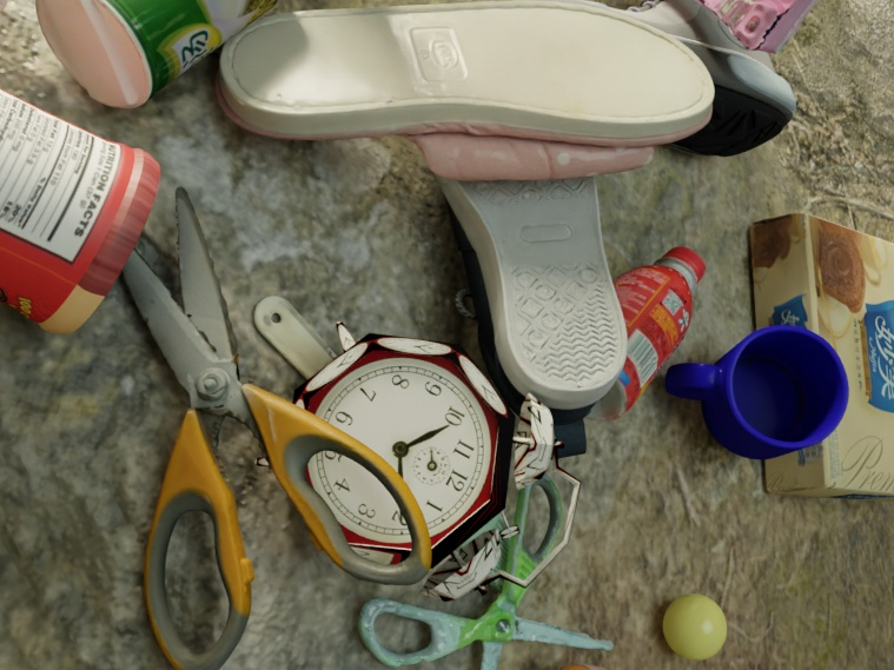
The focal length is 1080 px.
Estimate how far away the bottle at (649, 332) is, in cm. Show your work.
Opposite edges: (664, 253), (619, 418)
Actual size parallel to the image plane ≈ 11.0 cm
Apparent size = √((664 - 619)² + (418 - 253)²) = 171 px
Distance = focal length · actual size / apparent size = 1080 · 11.0 / 171 = 69.5 cm
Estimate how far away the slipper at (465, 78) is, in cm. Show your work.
Opposite edges: (216, 88), (713, 88)
Actual size parallel to the image plane ≈ 27.4 cm
Apparent size = 713 - 216 = 497 px
Distance = focal length · actual size / apparent size = 1080 · 27.4 / 497 = 59.5 cm
